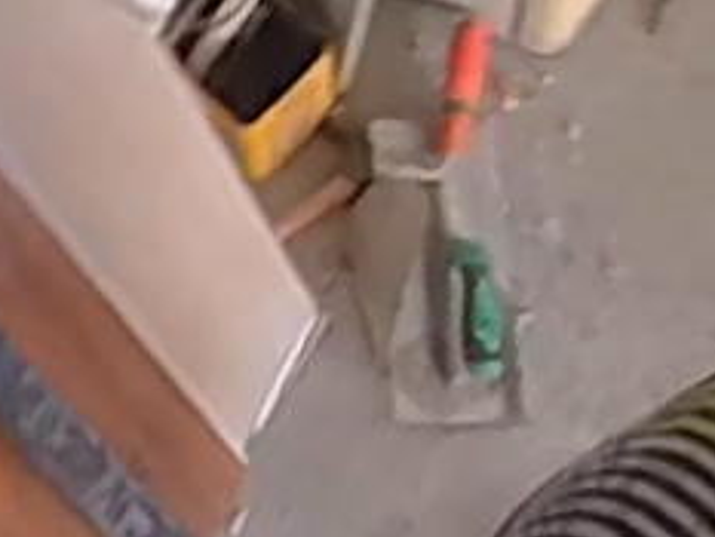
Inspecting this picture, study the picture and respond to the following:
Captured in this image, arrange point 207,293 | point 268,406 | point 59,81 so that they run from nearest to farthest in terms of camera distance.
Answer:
point 59,81
point 207,293
point 268,406

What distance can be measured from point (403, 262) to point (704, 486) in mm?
1153

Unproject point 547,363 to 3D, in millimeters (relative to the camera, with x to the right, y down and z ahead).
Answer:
(163, 81, 1581)

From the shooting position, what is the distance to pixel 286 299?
1.489m

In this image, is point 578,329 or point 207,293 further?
point 578,329

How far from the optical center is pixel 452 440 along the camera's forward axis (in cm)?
156.0

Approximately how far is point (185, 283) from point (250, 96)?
25.6cm

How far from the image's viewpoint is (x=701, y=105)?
167.6 centimetres

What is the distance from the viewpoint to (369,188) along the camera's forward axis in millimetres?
1551

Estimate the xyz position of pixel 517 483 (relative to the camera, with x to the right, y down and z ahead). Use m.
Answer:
(0.135, 0.182, 1.565)

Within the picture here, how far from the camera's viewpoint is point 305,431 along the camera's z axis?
1539mm

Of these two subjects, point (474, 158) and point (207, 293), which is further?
point (474, 158)

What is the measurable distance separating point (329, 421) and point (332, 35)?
0.322 m

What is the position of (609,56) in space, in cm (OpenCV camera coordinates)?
(22.9, -19.3, 168.0)

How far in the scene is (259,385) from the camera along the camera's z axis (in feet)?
4.984

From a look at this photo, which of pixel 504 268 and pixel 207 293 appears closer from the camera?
pixel 207 293

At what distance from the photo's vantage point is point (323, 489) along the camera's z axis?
1536 mm

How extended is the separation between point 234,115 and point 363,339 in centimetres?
21.6

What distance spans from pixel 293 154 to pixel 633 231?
30.6 centimetres

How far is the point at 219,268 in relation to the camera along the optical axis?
54.97 inches

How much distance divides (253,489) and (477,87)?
1.343 ft

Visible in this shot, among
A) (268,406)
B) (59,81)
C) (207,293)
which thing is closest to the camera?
(59,81)

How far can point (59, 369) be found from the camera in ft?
4.056
